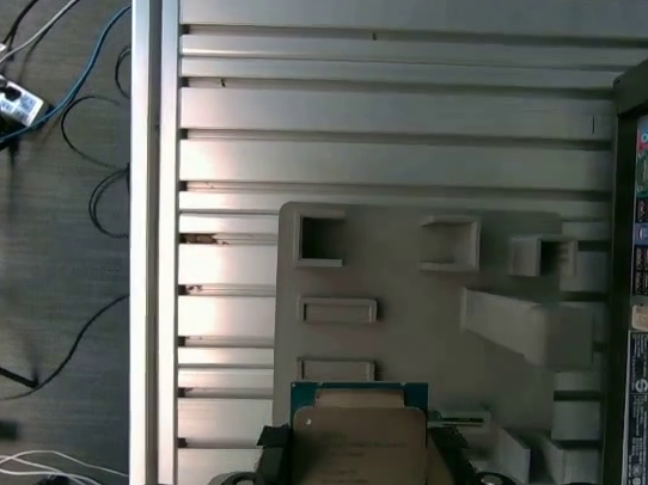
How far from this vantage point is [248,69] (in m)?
0.362

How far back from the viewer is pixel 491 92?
365 mm

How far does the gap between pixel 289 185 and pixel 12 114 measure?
42.11 inches

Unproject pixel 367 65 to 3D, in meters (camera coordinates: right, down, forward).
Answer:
(0.033, -0.134, 0.364)

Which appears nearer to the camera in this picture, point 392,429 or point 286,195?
point 392,429

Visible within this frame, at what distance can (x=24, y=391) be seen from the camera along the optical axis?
3.748 feet

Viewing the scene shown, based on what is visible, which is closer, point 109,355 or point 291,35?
point 291,35

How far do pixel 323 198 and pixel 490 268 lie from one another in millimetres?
138

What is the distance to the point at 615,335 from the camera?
1.138 ft

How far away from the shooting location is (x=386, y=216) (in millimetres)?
355

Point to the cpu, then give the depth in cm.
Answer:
(355, 479), 14.2 cm

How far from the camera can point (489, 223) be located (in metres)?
0.357

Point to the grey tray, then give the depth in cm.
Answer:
(427,318), 35.4 cm

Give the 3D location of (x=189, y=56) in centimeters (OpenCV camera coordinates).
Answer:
(-10.1, -14.0, 36.2)

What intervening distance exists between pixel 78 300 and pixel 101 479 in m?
0.449

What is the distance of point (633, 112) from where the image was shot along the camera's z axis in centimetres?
34.0

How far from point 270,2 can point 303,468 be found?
1.100 feet

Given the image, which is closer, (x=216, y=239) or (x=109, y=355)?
(x=216, y=239)

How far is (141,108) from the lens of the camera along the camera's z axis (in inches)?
14.11
